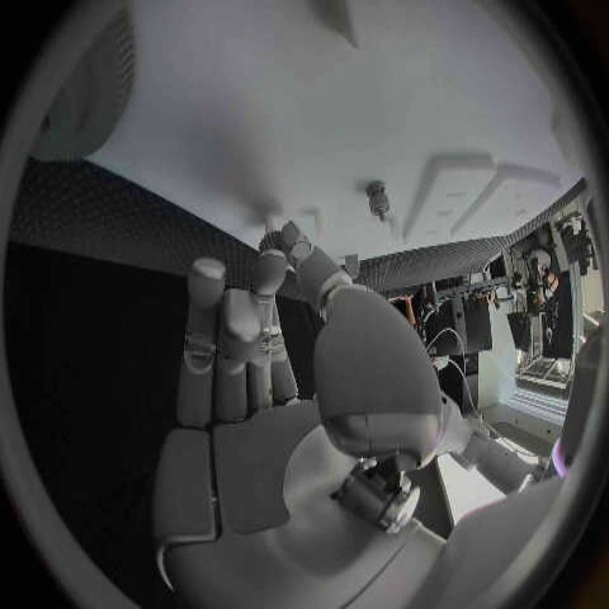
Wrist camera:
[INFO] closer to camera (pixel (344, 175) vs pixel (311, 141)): Pixel (311, 141).
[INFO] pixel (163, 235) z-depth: 12.1 centimeters.
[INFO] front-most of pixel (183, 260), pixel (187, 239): Pixel (187, 239).
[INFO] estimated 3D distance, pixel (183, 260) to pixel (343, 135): 20.2 centimeters.
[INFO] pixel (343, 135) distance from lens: 6.7 centimeters.
